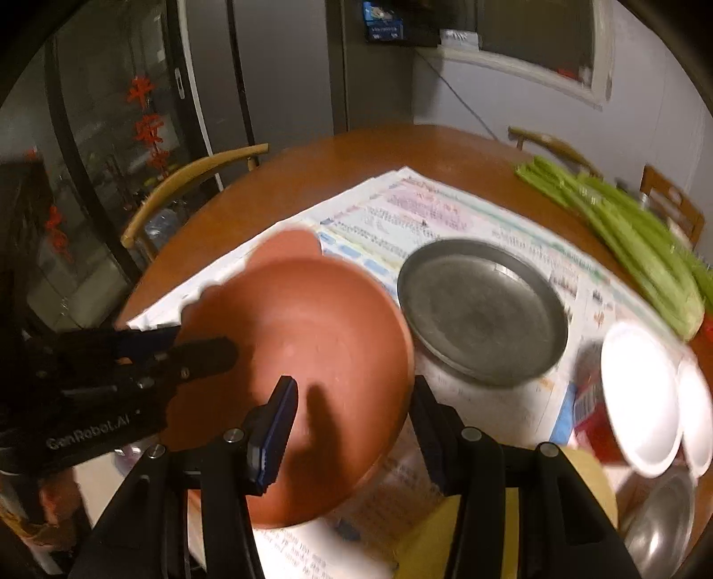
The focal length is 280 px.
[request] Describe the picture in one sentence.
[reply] A black gripper is at an orange-brown bowl over a round wooden table covered with printed paper, with a grey metal pan, green leafy stalks and white bowls nearby.
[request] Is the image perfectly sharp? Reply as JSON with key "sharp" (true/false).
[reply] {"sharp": false}
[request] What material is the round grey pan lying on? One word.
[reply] Newspaper
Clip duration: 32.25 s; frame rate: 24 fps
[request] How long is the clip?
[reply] The clip is 32.25 s long.
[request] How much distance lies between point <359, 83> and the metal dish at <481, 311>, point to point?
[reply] Approximately 38.6 inches.
